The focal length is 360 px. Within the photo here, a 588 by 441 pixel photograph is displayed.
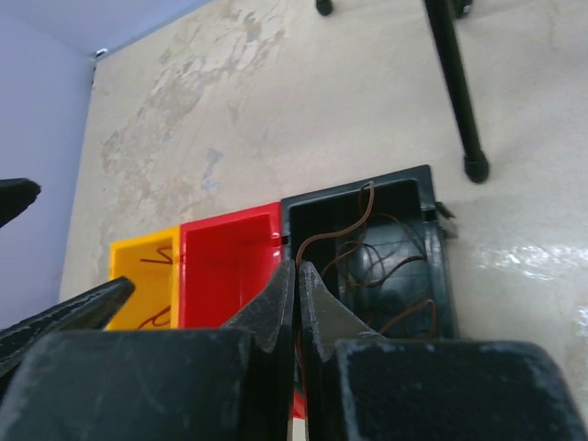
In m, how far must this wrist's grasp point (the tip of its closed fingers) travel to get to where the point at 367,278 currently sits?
0.188

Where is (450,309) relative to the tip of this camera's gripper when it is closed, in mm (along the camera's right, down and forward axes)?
(92, 33, 70)

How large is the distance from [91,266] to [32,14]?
466 millimetres

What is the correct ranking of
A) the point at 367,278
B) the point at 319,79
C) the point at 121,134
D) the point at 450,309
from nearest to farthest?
the point at 450,309 < the point at 367,278 < the point at 319,79 < the point at 121,134

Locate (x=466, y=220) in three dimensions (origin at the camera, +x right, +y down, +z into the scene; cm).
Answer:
(13.3, -0.5, 29.0)

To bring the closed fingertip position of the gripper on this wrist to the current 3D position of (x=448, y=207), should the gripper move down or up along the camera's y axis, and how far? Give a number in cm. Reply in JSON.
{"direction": "up", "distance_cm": 3.4}

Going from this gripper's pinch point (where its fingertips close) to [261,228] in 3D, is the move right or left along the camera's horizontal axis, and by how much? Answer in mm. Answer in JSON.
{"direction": "left", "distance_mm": 36}

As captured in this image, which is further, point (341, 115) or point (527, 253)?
point (341, 115)

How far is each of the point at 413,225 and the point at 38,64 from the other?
75.2 centimetres

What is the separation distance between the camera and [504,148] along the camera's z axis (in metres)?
0.284

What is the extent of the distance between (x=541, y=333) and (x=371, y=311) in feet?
0.412

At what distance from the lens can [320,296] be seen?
10.2 centimetres

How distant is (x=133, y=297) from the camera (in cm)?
43.1

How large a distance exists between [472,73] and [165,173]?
1.318ft

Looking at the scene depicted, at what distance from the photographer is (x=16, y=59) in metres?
0.639

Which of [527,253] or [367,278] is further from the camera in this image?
[367,278]

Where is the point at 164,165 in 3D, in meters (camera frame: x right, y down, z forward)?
(-0.196, -0.087, 0.518)

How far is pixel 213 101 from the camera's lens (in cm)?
48.3

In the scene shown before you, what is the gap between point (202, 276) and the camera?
1.218ft

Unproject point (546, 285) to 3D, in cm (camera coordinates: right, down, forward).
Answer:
(17.4, 4.2, 25.4)

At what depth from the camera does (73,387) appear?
31 millimetres

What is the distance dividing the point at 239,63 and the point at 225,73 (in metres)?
0.024

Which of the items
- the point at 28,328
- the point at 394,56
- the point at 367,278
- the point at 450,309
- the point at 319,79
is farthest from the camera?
the point at 319,79

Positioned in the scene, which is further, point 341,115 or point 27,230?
point 27,230

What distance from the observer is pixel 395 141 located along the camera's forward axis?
0.334 meters

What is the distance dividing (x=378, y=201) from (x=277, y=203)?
0.265 ft

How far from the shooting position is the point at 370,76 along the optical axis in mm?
360
